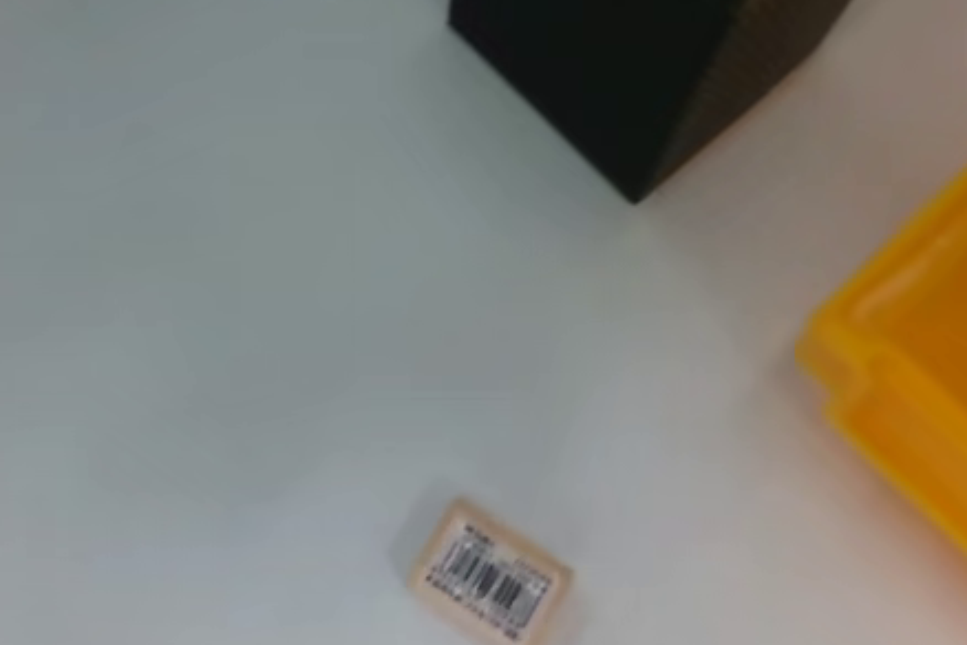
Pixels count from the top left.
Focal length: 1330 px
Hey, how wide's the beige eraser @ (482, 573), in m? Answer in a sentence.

The real-world width of the beige eraser @ (482, 573) is close to 0.031 m.

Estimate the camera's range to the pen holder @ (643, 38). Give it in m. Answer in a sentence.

Looking through the camera, the pen holder @ (643, 38) is about 0.276 m away.

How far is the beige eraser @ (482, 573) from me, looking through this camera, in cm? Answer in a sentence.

Seen from the camera, the beige eraser @ (482, 573) lies at a depth of 29.7 cm.

